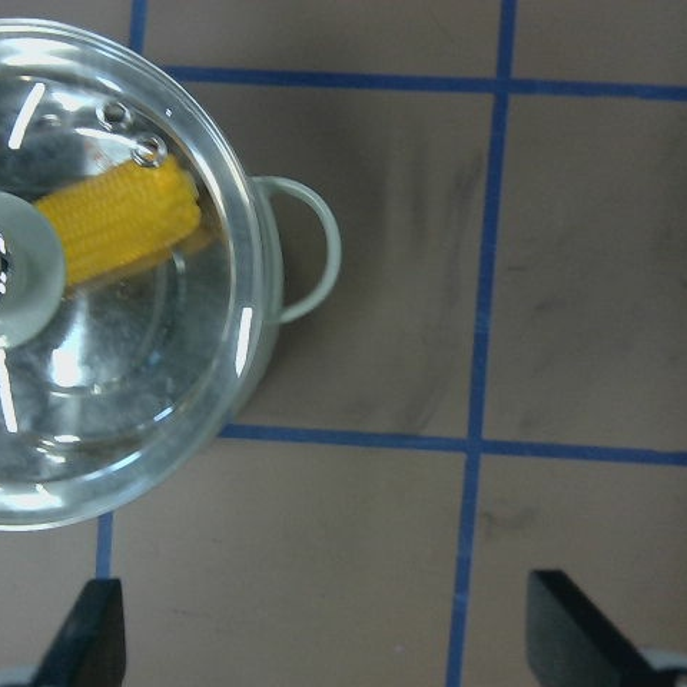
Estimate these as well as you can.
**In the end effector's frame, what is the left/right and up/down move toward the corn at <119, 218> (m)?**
left 0.093 meters, then up 0.107 meters

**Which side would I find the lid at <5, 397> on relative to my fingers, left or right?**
left

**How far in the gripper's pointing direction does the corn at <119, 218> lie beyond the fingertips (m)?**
0.200 meters

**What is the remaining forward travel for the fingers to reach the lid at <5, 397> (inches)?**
9.4 inches

